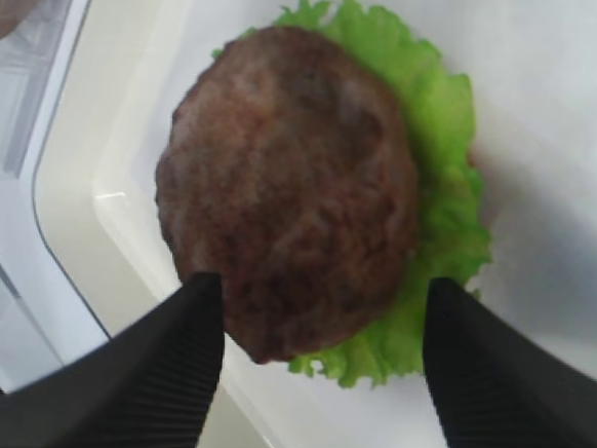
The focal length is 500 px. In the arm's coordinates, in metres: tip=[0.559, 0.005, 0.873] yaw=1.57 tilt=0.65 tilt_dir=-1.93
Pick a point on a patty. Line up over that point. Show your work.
Patty: at (285, 177)
Going straight down, the gripper lands at: (346, 292)
Error right in the picture ≈ -0.018 m
Error up in the picture ≈ 0.028 m
Picture right, in the arm's axes = (cos(yaw), sin(yaw)) = (cos(1.57), sin(1.57)) = (0.001, 1.000)
Picture up, in the arm's axes = (-sin(yaw), cos(yaw)) = (-1.000, 0.001)
Move = error right × picture right + error up × picture up = -0.018 × (0.001, 1.000) + 0.028 × (-1.000, 0.001) = (-0.028, -0.018) m
Goal = tip + move = (0.559, 0.005) + (-0.028, -0.018) = (0.531, -0.013) m
Distance to move = √((-0.028)² + (-0.018)²) = 0.033 m
Lined up before the move (within 0.02 m)? 0.033 ≥ 0.02, so no
